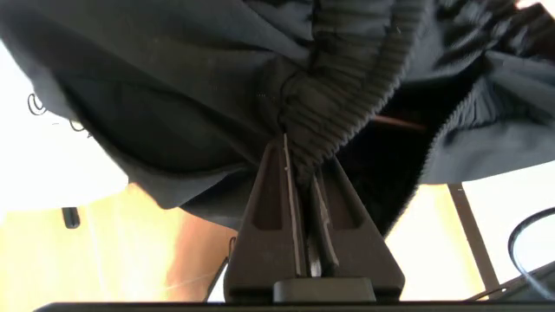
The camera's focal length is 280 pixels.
**Question:** Is the point at (15,193) nearer than 0.2 m to the camera or not? (yes/no)
**Answer:** No.

**Question:** Estimate how far from the lens the point at (434,231) is. Report lengths in metres.
**Answer:** 1.44 m.

**Question:** Depth-wise, the point at (486,263) or the point at (37,146): which comes first?
**Answer:** The point at (37,146).

**Question:** Distance of the point at (409,250) from camera < 0.99 m? (yes/no)
**Answer:** No.

**Question:** The point at (460,275) is how far from the camera (metres)?
**Answer:** 1.42 m.

**Question:** Depth to the point at (420,217), please. Report lengths in metres.
**Answer:** 1.44 m.

